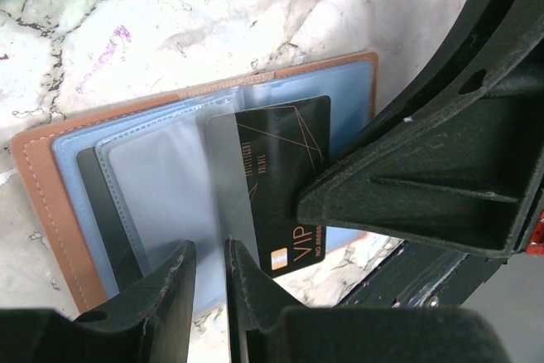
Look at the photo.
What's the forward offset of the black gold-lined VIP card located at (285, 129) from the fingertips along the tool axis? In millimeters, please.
38 mm
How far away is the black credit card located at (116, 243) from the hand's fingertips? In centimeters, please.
3.8 cm
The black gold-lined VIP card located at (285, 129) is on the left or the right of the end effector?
right
